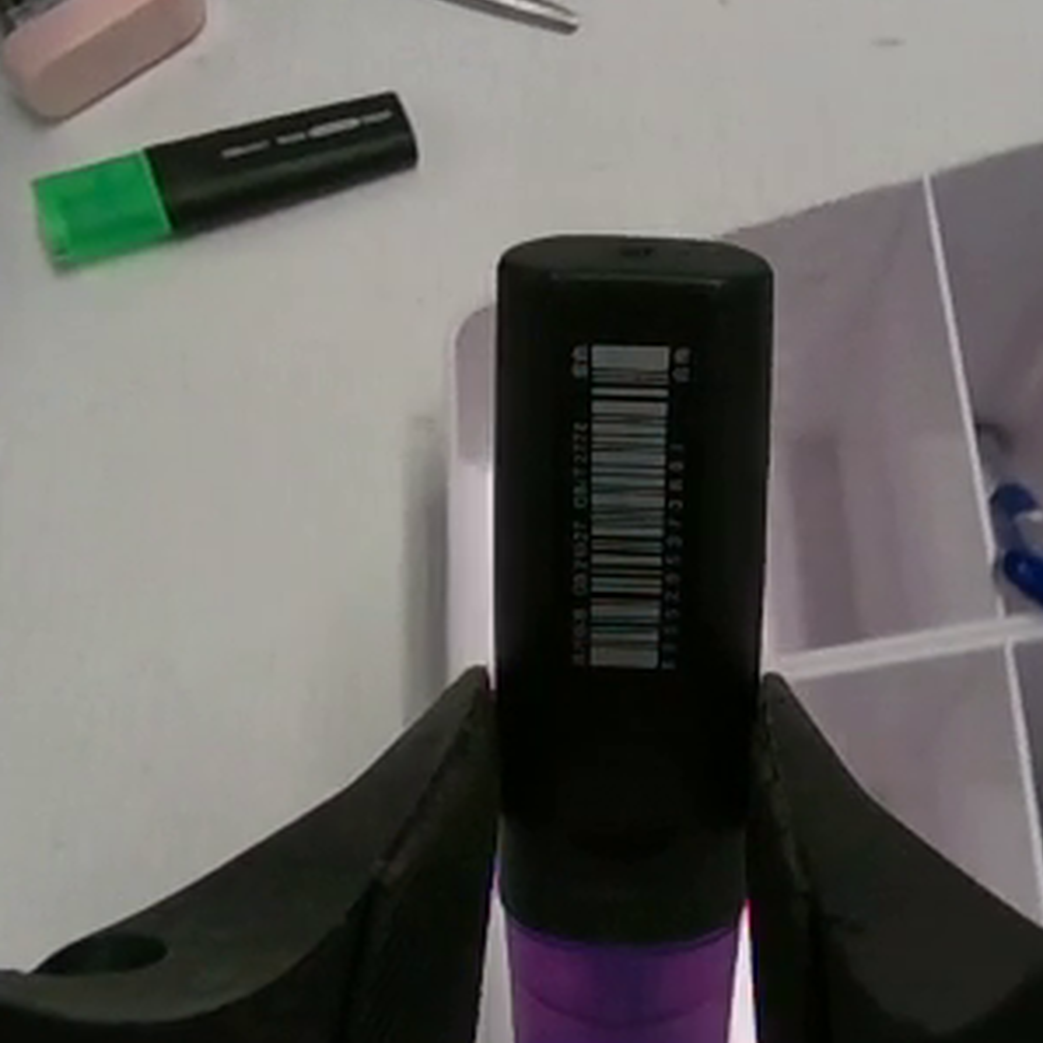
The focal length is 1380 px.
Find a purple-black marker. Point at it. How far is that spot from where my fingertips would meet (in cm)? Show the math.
Where the fingertips would meet: at (625, 709), depth ≈ 14.9 cm
Purple-black marker: at (631, 341), depth ≈ 11.9 cm
Forward = object depth - fingertip depth = 11.9 - 14.9 = -3.0 cm
Right of the fingertips ≈ 0.2 cm
Down from the fingertips ≈ -3.5 cm
Straight-line distance = sqrt(forward^2 + right^2 + down^2) = sqrt((-3.0)^2 + 0.2^2 + (-3.5)^2) = 4.6 cm
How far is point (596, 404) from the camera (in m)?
0.121
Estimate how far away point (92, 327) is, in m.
0.375
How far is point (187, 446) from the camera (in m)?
0.363
